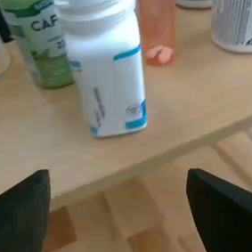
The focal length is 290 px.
Q: What's the distance to the bench @ column 1, row 149 from the camera position?
A: 17.9 cm
Q: From this vantage point, how far off is the green bottle @ column 31, row 28?
A: 17.9 cm
Q: depth from camera for the white bottle @ column 108, row 60
A: 13.9 cm
Q: Q: distance between the bench @ column 1, row 149 and the white bottle @ column 108, row 60?
A: 9.5 cm
Q: distance from camera to the orange bottle @ column 155, row 15?
A: 19.1 cm
Q: Point column 247, row 199 is how far from the camera?
A: 8.1 cm
Q: Compare the depth of point column 174, row 142 and point column 167, row 27. Which is farther?
A: Point column 167, row 27
